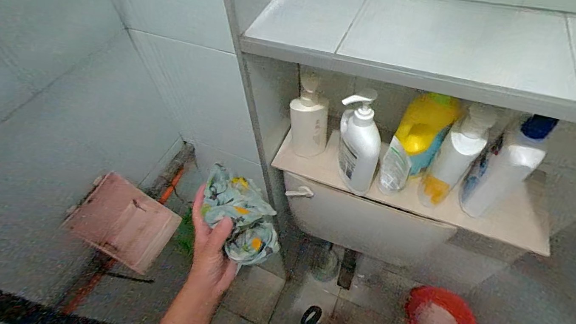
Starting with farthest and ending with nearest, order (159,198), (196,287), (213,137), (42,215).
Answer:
(213,137) > (159,198) > (42,215) > (196,287)

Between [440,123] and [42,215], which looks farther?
[440,123]

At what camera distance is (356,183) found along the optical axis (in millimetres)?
652

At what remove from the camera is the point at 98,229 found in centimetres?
64.0

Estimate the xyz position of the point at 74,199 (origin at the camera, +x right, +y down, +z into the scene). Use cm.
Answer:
(-38.1, 6.7, 54.6)

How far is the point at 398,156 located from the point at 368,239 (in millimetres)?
761

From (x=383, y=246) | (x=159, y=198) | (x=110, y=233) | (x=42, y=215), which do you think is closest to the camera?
(x=42, y=215)

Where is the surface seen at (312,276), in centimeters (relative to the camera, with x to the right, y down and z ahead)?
(11.7, 53.6, 143.5)

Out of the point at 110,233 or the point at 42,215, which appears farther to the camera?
the point at 110,233

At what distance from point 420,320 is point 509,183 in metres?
0.930

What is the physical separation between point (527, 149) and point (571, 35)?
0.560ft

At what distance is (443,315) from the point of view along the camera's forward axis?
119.9 cm

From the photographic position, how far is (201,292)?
38.9 centimetres

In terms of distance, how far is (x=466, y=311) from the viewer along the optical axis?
1.192m

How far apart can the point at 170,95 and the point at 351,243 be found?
37.65 inches

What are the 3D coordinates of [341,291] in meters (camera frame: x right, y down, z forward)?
(0.255, 0.613, 1.447)

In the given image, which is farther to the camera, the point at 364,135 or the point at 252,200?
the point at 364,135

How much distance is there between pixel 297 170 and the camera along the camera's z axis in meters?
0.777

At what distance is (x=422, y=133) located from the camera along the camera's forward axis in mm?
602

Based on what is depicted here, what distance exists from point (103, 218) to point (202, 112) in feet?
1.174

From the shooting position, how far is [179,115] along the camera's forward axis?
2.560 feet

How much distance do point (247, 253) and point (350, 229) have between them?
993 mm

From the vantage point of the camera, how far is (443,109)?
1.893ft
